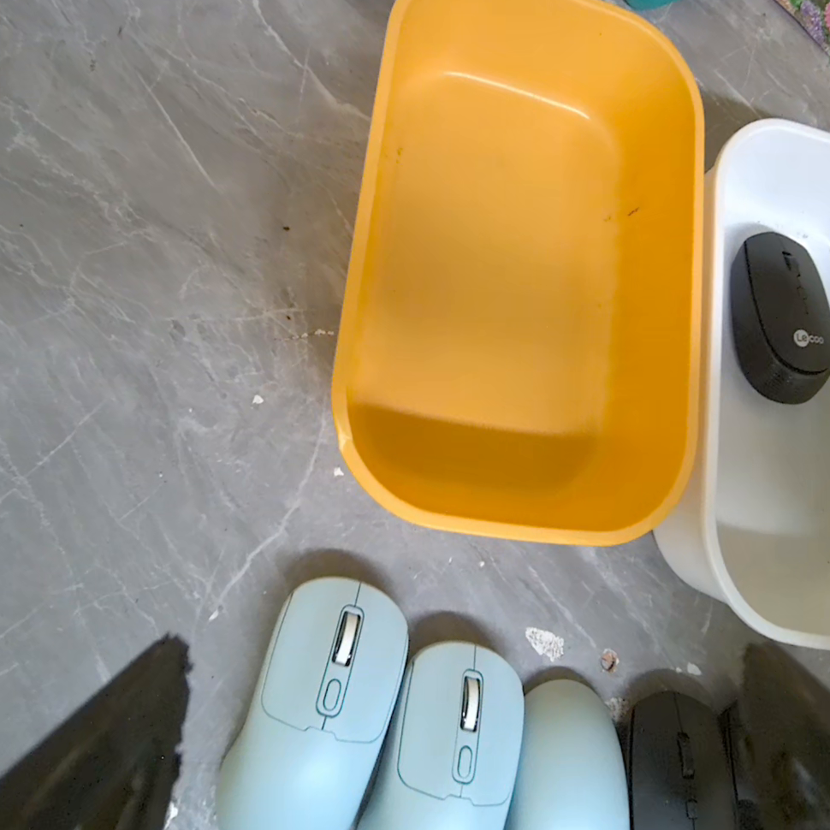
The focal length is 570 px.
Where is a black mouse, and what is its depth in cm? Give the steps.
Pixel: (682, 787)
Endpoints: (631, 786), (733, 784)
Size in the image = √((733 - 631)² + (786 - 784)²) = 102 px
Real size ≈ 4.9 cm
Depth = focal length · real size / size in the image = 570 · 4.9 / 102 = 27.4 cm
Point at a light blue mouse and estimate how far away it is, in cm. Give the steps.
Pixel: (299, 762)
Endpoints: (249, 705), (377, 755)
Size in the image = √((377 - 249)² + (755 - 705)²) = 137 px
Real size ≈ 5.4 cm
Depth = focal length · real size / size in the image = 570 · 5.4 / 137 = 22.5 cm
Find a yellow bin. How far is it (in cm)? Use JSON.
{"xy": [522, 306], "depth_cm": 31.4}
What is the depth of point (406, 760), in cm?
23.4
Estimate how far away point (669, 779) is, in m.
0.264
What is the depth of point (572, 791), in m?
0.245
